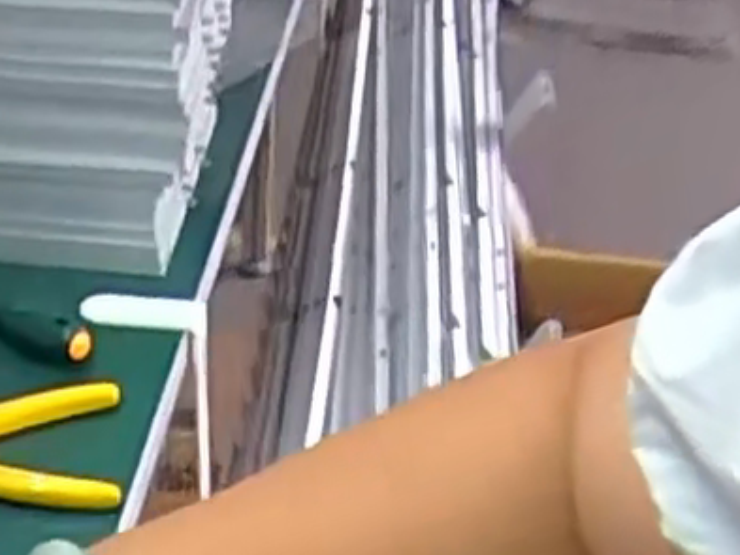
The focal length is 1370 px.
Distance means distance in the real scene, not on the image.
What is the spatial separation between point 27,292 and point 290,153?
17.59 inches

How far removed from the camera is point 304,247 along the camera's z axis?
42.85 inches

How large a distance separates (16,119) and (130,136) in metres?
0.057

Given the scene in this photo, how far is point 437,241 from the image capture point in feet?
3.301

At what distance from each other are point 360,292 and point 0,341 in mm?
338

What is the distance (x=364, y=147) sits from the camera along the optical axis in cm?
110.7

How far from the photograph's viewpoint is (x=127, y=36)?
2.151 feet

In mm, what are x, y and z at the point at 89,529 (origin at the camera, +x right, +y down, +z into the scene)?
(-116, 105, 560)

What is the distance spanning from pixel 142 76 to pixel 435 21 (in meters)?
0.739

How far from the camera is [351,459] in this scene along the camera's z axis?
1.333ft

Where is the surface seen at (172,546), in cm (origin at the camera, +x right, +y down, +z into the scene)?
(-5.7, 7.8, 39.3)

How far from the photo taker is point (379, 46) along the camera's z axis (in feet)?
4.124

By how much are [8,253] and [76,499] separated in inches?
7.98

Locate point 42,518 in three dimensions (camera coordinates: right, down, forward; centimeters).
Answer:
(-13.5, 10.0, 55.8)

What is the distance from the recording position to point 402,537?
0.394m

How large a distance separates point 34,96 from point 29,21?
1.49 inches

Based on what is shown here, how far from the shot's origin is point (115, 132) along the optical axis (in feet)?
2.238

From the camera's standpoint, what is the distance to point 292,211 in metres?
1.141
